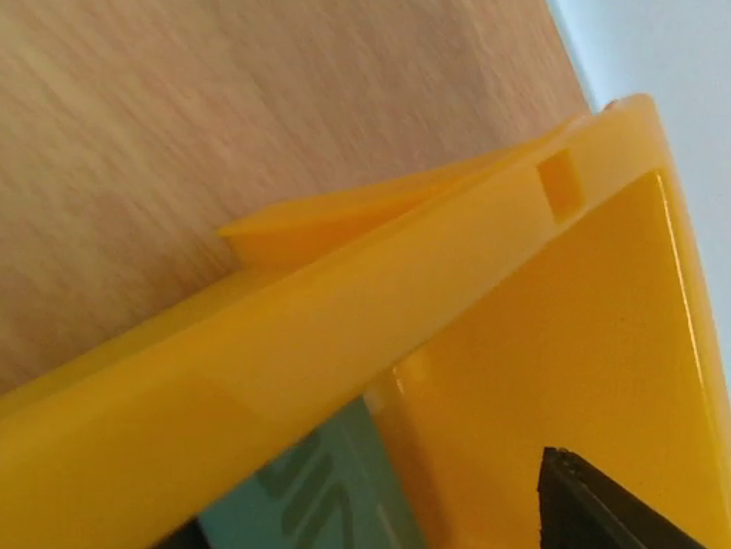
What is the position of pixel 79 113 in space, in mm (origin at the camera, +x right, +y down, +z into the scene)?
(-53, -30, 104)

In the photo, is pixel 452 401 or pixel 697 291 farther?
pixel 452 401

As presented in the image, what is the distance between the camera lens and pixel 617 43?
9.20 inches

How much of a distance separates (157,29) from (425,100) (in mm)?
77

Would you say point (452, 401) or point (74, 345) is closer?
point (74, 345)

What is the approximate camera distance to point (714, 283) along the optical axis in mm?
280

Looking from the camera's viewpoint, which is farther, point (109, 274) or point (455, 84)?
point (455, 84)

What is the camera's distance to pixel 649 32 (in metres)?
0.224

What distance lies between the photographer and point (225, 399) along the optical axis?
1.68 inches

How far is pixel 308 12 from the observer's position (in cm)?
13.8

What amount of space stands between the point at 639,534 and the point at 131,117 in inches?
4.29

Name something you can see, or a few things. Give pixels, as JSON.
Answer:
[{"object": "teal credit card", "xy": [331, 528]}]

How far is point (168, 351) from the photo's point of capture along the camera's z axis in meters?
0.042

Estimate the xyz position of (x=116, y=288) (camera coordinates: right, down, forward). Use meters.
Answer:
(-0.047, 0.003, 0.107)

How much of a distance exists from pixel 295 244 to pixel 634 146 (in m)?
0.055

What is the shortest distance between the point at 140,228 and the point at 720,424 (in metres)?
0.111

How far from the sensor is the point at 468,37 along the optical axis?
176 mm

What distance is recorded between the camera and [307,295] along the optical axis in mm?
45
